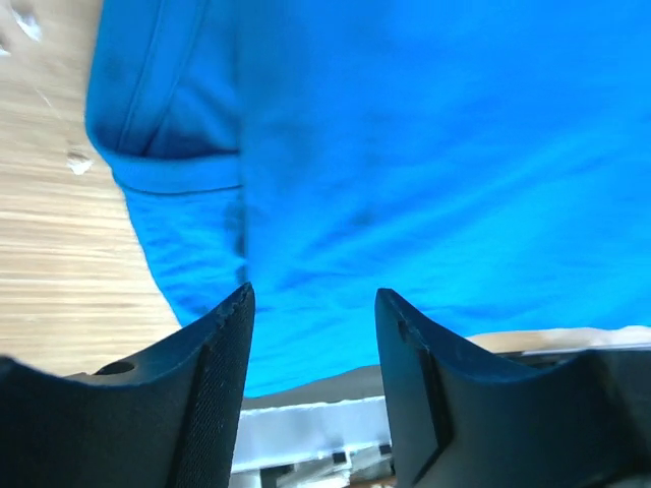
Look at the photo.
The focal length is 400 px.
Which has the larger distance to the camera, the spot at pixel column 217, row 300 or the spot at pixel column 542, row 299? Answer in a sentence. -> Of the spot at pixel column 217, row 300 and the spot at pixel column 542, row 299, the one sitting further away is the spot at pixel column 542, row 299.
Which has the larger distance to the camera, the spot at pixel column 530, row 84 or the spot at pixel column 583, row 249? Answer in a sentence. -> Of the spot at pixel column 530, row 84 and the spot at pixel column 583, row 249, the one sitting further away is the spot at pixel column 583, row 249.
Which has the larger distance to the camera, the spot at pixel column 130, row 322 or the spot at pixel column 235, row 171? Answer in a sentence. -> Of the spot at pixel column 130, row 322 and the spot at pixel column 235, row 171, the one sitting further away is the spot at pixel column 130, row 322.
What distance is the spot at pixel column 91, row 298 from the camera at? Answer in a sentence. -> From where the picture was taken, the spot at pixel column 91, row 298 is about 21.0 centimeters away.
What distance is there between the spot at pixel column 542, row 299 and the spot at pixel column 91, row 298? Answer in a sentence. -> The distance from the spot at pixel column 542, row 299 to the spot at pixel column 91, row 298 is 33.2 centimeters.
